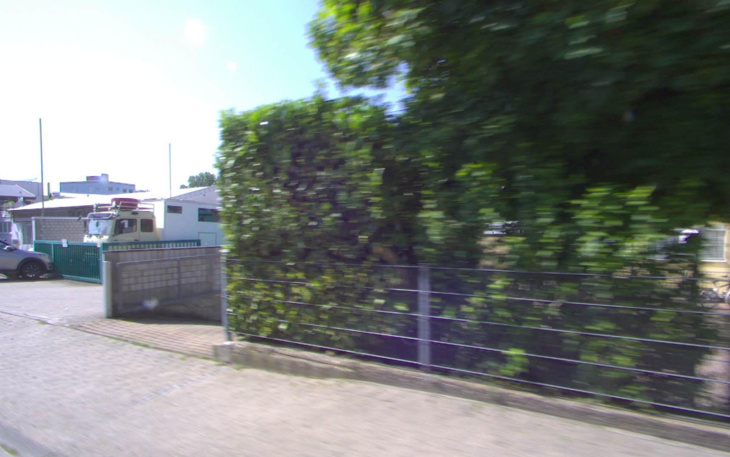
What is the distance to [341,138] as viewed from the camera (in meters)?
4.15

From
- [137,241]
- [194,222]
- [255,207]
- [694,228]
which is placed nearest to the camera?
[694,228]

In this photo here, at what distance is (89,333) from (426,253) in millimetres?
5779

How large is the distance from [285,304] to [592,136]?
124 inches

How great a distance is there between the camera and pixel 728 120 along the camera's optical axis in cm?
288

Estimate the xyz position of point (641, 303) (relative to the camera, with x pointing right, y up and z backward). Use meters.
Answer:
(1.87, -0.49, -2.84)

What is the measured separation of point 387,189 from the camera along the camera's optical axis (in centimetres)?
378

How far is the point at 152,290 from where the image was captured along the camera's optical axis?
8.40m

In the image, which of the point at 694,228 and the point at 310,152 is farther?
the point at 310,152

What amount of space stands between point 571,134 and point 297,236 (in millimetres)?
2543

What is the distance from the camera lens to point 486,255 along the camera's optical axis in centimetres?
338

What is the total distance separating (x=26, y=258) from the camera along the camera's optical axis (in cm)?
1629

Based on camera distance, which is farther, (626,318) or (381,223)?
(381,223)

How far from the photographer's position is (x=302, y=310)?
180 inches

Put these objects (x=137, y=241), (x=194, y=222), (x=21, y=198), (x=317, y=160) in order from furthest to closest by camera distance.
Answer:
(x=21, y=198) > (x=194, y=222) > (x=137, y=241) > (x=317, y=160)

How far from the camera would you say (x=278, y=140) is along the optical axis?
13.6ft

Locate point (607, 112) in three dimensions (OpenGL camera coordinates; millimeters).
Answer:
(1657, 759, -2901)

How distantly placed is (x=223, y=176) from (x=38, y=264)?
16.6m

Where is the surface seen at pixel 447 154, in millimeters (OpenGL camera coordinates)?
(715, 607, -3644)

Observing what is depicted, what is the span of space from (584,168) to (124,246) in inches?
678

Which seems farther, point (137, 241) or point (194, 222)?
point (194, 222)

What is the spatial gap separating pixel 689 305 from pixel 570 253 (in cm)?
103

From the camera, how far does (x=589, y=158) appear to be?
3.33 meters
